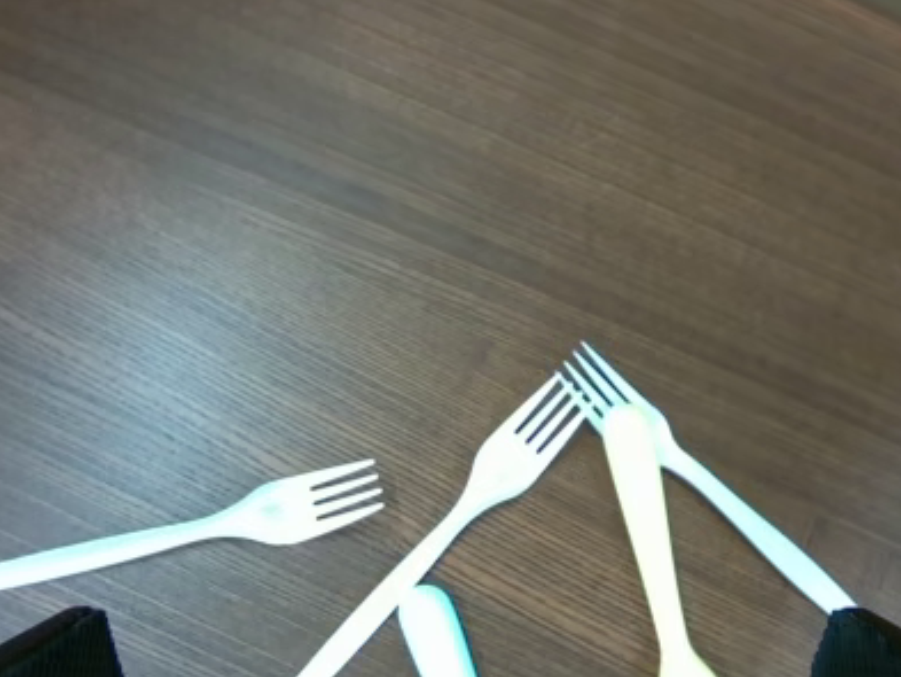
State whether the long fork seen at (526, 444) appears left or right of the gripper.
right
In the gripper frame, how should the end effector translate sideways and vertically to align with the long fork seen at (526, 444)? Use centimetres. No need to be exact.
2 centimetres to the right, then 10 centimetres down
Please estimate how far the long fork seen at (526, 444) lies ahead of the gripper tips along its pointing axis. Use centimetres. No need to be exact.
21 centimetres
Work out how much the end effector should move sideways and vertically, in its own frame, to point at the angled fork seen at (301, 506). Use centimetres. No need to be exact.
7 centimetres to the left, then 11 centimetres down
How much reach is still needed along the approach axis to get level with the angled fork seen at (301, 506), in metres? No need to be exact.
0.18 metres
